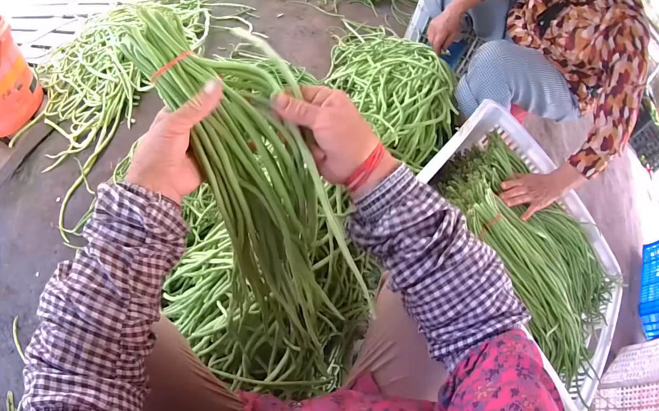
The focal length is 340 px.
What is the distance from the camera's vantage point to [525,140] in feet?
2.283

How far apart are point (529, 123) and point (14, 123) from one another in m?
2.050

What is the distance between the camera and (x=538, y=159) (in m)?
0.691

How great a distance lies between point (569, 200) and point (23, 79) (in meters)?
1.643

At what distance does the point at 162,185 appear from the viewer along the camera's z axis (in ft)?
0.848

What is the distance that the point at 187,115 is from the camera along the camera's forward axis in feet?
0.825

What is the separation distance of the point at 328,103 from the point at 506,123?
59.7cm

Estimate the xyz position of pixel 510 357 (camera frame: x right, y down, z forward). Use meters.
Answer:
(0.158, 0.121, 0.228)

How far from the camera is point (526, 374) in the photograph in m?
0.209

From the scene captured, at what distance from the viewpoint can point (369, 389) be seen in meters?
0.381

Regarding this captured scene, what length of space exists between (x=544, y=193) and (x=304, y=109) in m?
0.647

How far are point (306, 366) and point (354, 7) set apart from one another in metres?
1.373

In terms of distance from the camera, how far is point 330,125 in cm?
28.6

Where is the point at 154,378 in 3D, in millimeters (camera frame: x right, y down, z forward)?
(-178, 188, 286)

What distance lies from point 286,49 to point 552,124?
4.051ft

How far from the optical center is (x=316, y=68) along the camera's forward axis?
1.069 metres

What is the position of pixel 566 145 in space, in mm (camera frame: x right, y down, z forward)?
(1266, -306, 1401)

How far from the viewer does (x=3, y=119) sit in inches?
26.57
